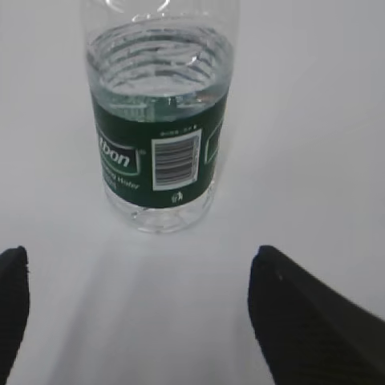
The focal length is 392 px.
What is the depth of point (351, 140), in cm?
25.1
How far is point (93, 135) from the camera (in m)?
0.27
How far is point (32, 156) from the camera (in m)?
0.26
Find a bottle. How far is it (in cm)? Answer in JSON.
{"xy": [158, 153], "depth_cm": 16.1}
